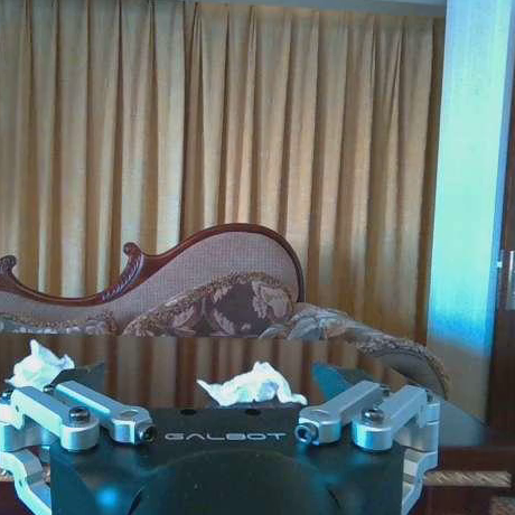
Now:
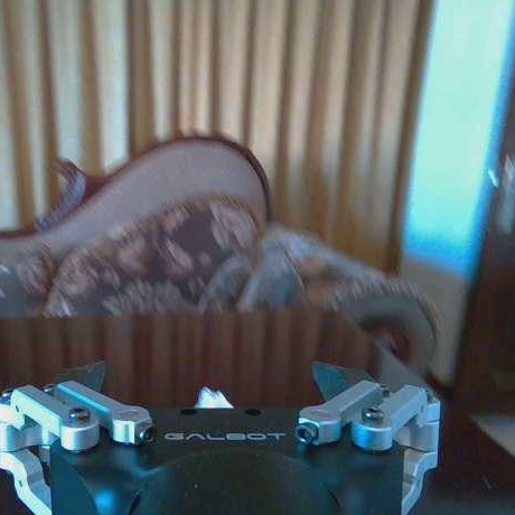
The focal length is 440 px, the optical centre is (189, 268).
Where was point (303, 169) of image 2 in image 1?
[333, 257]
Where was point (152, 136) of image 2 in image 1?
[201, 226]
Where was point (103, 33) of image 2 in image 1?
[164, 145]
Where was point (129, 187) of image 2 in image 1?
[182, 266]
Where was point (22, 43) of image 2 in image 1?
[100, 152]
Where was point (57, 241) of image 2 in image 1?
[120, 308]
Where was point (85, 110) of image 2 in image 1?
[145, 204]
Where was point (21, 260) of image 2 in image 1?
[90, 322]
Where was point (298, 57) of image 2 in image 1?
[325, 164]
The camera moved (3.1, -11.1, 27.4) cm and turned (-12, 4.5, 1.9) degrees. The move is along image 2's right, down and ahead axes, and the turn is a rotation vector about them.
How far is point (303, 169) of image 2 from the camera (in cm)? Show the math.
Match in image 1: (333, 257)
Lens distortion: small
Corrected for the turn = (333, 257) rotated by (12, -4.5, -1.9) degrees = (297, 160)
Disparity in y = 160 - 169 = -9 px, too small to triangulate
Depth by eye ~ 236.8 cm
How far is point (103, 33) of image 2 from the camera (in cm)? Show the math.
Match in image 1: (164, 145)
Lens distortion: small
Corrected for the turn = (164, 145) rotated by (12, -4.5, -1.9) degrees = (119, 38)
Disparity in x = 119 - 103 = 16 px
Pixels from centre = 119 - 189 = -70 px
Depth = (focal length * move right - pixels from centre * move ahead) / disparity = (440 * 3.1 - (-70) * 27.4) / 16 = (1364 - (-1918)) / 16 = 3282 / 16 = 205.1 cm
